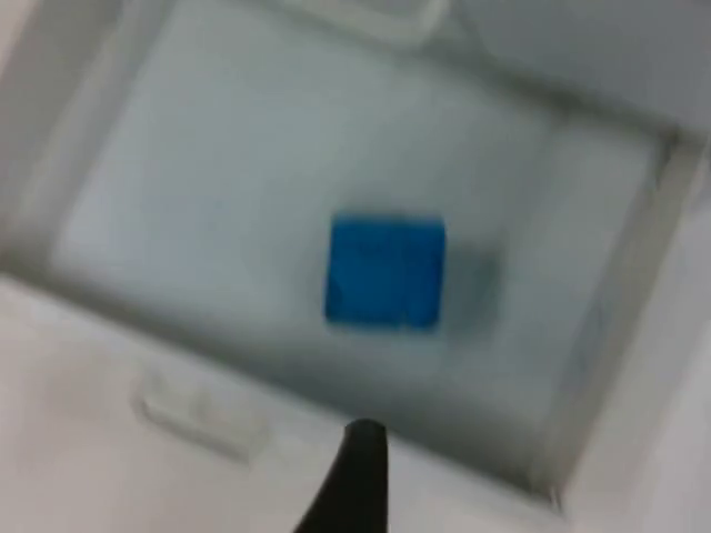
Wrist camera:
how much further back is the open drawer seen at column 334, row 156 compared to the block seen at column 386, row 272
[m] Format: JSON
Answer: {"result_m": 0.078}
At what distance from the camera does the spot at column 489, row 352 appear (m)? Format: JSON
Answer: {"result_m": 0.340}
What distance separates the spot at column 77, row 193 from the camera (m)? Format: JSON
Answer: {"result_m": 0.366}
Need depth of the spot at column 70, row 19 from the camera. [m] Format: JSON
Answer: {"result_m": 0.393}
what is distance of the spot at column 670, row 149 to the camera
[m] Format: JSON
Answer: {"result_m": 0.335}
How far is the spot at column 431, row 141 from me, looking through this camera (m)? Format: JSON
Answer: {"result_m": 0.360}
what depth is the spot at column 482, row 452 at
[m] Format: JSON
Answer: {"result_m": 0.327}
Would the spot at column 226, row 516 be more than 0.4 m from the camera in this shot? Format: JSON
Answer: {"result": false}
